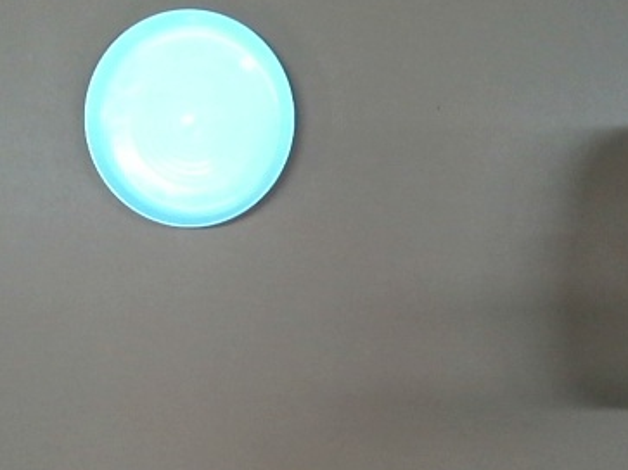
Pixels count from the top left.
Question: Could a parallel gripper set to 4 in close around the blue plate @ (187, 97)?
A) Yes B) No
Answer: B

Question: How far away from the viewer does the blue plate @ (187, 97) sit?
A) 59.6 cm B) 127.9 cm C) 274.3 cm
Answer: A

